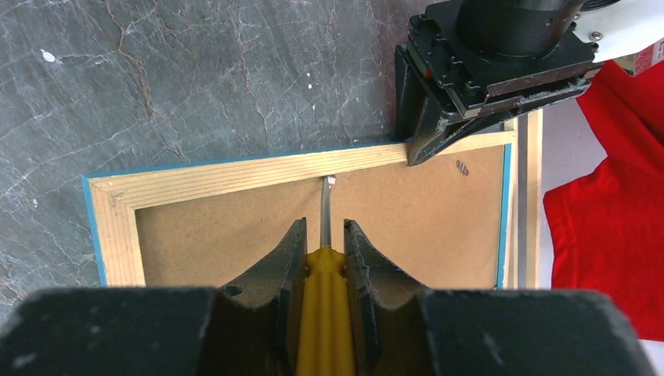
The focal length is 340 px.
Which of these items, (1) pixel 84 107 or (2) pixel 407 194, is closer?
(1) pixel 84 107

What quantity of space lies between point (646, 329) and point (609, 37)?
0.262 metres

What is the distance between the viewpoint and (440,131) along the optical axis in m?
0.204

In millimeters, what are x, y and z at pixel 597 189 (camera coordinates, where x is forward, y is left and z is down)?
(343, -273, 1)

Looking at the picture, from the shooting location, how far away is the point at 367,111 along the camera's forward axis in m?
0.260

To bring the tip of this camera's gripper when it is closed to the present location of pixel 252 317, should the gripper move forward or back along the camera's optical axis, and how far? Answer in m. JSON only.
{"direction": "back", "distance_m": 0.104}

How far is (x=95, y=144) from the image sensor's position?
0.147 metres

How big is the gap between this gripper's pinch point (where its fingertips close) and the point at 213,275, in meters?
0.075

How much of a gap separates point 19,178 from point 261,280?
0.120 meters

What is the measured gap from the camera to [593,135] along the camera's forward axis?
362 mm

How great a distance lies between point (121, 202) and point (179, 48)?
0.263ft

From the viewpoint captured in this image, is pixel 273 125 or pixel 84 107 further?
pixel 273 125

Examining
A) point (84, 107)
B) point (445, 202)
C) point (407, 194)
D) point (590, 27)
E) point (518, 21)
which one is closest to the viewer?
point (84, 107)

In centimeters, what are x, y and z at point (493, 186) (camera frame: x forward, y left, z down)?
(40.5, -19.6, -0.3)

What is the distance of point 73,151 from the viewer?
14.2cm

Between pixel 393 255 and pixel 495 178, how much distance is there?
0.660 feet

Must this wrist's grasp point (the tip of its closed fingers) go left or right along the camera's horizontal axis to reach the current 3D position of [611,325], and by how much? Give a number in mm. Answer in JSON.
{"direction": "right", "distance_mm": 28}

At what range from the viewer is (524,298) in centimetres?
3.3

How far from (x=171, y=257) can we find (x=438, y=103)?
0.544ft

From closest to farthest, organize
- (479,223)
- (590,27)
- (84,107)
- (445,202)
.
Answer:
(84,107)
(590,27)
(445,202)
(479,223)

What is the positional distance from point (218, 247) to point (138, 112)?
0.253 feet

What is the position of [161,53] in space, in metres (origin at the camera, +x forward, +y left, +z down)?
(0.161, 0.081, -0.065)

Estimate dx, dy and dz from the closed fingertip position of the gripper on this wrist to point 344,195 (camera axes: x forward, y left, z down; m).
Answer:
(0.093, -0.012, -0.012)

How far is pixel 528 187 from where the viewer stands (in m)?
0.422

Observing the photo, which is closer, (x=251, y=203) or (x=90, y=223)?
(x=90, y=223)

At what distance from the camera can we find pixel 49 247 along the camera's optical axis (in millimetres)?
140

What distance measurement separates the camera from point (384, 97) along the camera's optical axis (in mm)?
271
